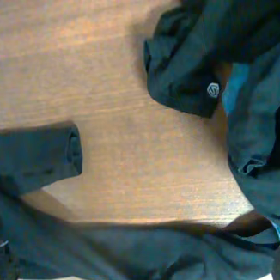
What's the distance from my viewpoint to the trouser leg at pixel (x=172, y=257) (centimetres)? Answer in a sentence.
The distance from the camera to the trouser leg at pixel (x=172, y=257) comes out to 36.4 cm.

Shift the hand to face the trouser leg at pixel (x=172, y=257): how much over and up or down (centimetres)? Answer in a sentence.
The alignment correction needed for the trouser leg at pixel (x=172, y=257) in the tool frame is 3.5 cm to the right and 20.3 cm down.

